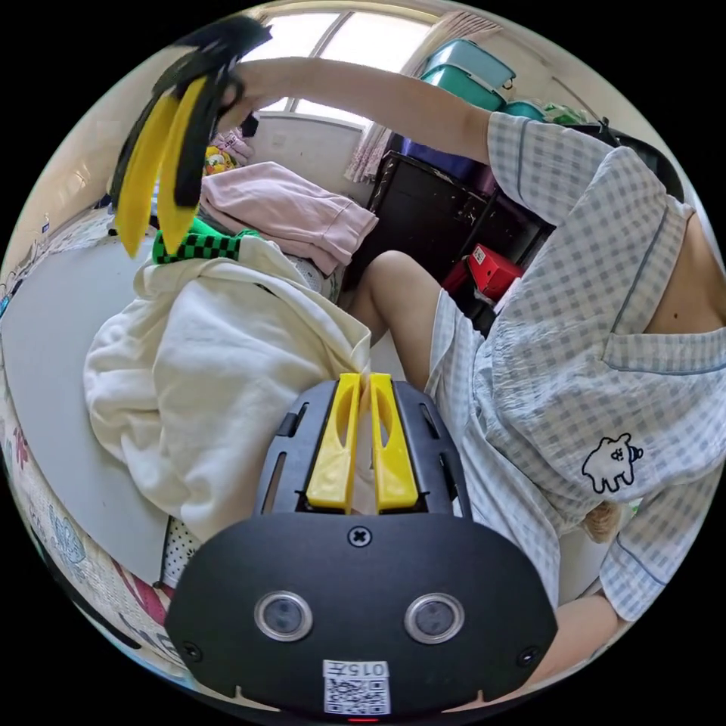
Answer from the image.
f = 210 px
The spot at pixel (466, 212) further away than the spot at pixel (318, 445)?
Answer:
yes
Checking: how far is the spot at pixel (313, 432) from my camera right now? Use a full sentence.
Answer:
In this image, the depth of the spot at pixel (313, 432) is roughly 82mm.
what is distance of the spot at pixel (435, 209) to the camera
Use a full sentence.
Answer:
Along the camera's viewing axis, the spot at pixel (435, 209) is 792mm out.
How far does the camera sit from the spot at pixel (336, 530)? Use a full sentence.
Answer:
From the viewpoint of this photo, the spot at pixel (336, 530) is 46mm away.
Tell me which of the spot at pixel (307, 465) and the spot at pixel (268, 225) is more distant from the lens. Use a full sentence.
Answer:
Of the spot at pixel (307, 465) and the spot at pixel (268, 225), the one with the larger depth is the spot at pixel (268, 225).
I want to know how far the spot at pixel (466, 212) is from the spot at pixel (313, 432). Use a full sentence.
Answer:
The spot at pixel (313, 432) lies at a distance from the spot at pixel (466, 212) of about 1135mm.
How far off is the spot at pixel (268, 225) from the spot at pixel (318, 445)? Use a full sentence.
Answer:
The spot at pixel (318, 445) and the spot at pixel (268, 225) sit about 397mm from each other.
